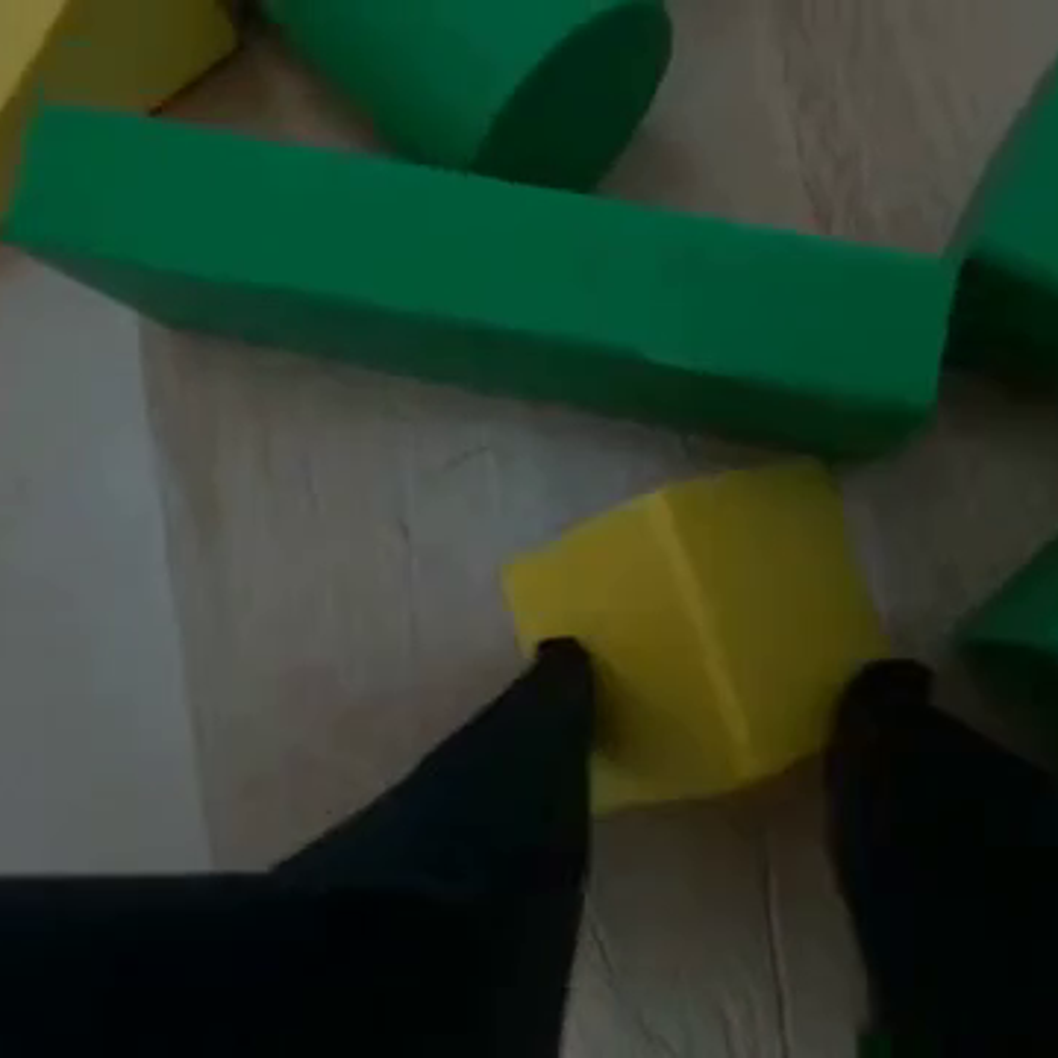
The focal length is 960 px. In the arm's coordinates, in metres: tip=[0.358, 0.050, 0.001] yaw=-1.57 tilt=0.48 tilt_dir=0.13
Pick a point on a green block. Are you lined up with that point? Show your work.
Green block: at (454, 277)
Where the gripper would land: (709, 695)
Error right in the image: about -0.023 m
Error up in the image: about 0.038 m
Image right, in the arm's axes = (cos(yaw), sin(yaw)) = (cos(-1.57), sin(-1.57)) = (0.001, -1.000)
Image up, in the arm's axes = (-sin(yaw), cos(yaw)) = (1.000, 0.001)
Move = error right * image right + error up * image up = -0.023 * (0.001, -1.000) + 0.038 * (1.000, 0.001) = (0.038, 0.023) m
Target = tip + move = (0.358, 0.050) + (0.038, 0.023) = (0.396, 0.073) m
Length of the move = sqrt(0.038^2 + 0.023^2) = 0.044 m
Lined up (within 0.02 m)? 0.044 >= 0.02, so no
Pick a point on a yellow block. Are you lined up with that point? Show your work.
Yellow block: at (703, 586)
Where the gripper would land: (709, 695)
Error right in the image: about -0.001 m
Error up in the image: about 0.011 m
Image right, in the arm's axes = (cos(yaw), sin(yaw)) = (cos(-1.57), sin(-1.57)) = (0.001, -1.000)
Image up, in the arm's axes = (-sin(yaw), cos(yaw)) = (1.000, 0.001)
Move = error right * image right + error up * image up = -0.001 * (0.001, -1.000) + 0.011 * (1.000, 0.001) = (0.011, 0.001) m
Target = tip + move = (0.358, 0.050) + (0.011, 0.001) = (0.369, 0.051) m
Length of the move = sqrt(0.011^2 + 0.001^2) = 0.011 m
Lined up (within 0.02 m)? 0.011 < 0.02, so yes
